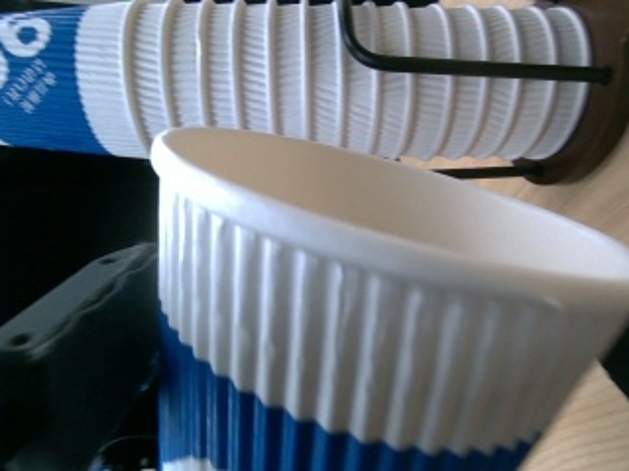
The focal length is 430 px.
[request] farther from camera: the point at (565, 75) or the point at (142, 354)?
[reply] The point at (565, 75)
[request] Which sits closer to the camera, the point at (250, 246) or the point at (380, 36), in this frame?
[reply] The point at (250, 246)
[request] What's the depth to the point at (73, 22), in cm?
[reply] Around 19.0 cm
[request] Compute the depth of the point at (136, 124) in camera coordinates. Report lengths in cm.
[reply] Around 19.6 cm
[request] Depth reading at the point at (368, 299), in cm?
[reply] Around 4.4 cm
